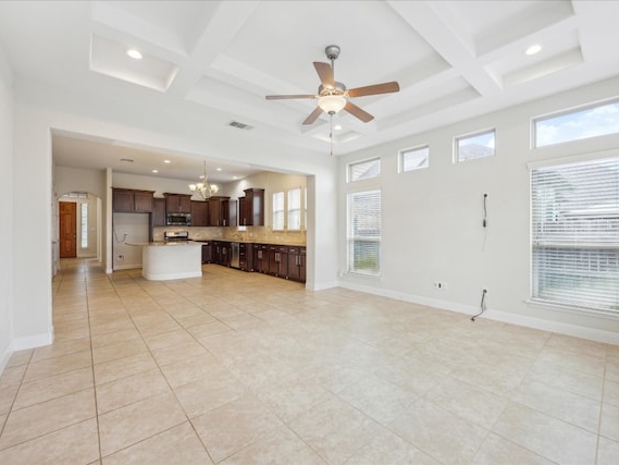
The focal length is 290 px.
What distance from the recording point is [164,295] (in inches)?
224

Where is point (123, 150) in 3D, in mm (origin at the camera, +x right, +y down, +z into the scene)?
(-4219, -1857, 6641)

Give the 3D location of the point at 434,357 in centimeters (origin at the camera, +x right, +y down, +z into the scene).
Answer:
(130, 129, 293)

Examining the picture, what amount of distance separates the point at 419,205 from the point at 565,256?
2.10 m

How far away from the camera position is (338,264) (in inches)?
259

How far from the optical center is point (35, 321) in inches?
130

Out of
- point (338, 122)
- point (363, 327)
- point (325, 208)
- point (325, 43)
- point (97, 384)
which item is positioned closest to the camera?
point (97, 384)

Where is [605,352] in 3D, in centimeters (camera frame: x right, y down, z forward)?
(319, 129, 301)

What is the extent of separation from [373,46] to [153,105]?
2.93 meters

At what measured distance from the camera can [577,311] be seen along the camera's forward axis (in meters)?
3.44

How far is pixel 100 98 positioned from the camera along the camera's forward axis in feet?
11.9

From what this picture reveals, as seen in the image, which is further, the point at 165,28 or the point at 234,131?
the point at 234,131

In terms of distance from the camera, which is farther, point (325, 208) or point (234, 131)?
point (325, 208)

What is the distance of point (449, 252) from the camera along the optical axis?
15.1 feet

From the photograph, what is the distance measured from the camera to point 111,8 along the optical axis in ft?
8.13

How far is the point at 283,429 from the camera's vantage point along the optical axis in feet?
6.23

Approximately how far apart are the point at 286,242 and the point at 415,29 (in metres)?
6.66

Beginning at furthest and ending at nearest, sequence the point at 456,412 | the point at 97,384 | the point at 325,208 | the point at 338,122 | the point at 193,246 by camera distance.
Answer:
1. the point at 193,246
2. the point at 325,208
3. the point at 338,122
4. the point at 97,384
5. the point at 456,412

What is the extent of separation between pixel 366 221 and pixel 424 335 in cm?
296

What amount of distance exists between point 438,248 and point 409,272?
2.35 feet

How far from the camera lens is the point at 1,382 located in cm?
252

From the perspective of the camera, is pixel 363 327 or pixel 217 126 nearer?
pixel 363 327

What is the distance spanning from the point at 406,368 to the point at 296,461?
4.79 feet
